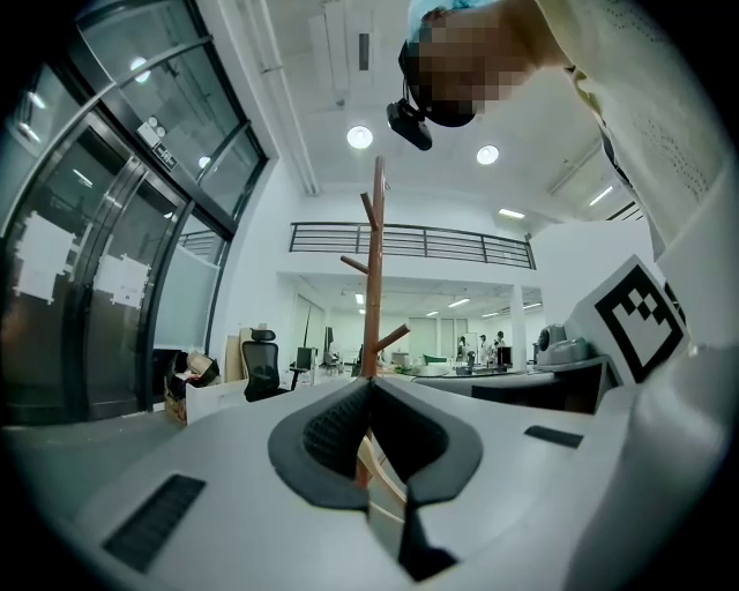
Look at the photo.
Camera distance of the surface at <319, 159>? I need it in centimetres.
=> About 385.7 centimetres from the camera.
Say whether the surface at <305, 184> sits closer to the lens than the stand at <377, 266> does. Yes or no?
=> No.
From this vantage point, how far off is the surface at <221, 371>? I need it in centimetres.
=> It's 204.8 centimetres away.
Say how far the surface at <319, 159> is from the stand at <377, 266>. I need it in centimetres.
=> roughly 508.6 centimetres
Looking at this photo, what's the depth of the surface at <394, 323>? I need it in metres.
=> Looks like 7.243 metres.
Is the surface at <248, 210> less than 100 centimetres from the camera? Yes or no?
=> No.
